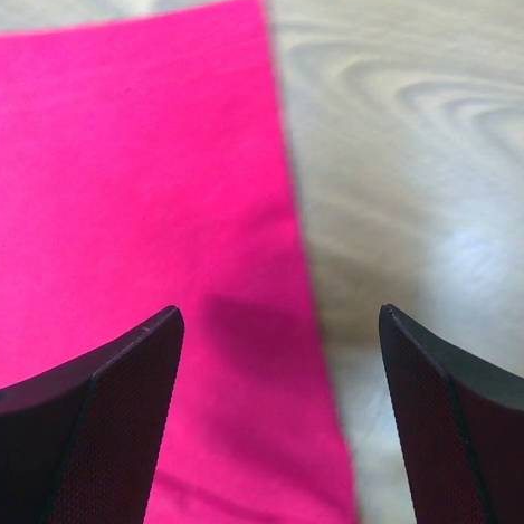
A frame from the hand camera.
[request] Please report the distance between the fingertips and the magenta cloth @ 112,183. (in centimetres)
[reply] ~7.8 cm
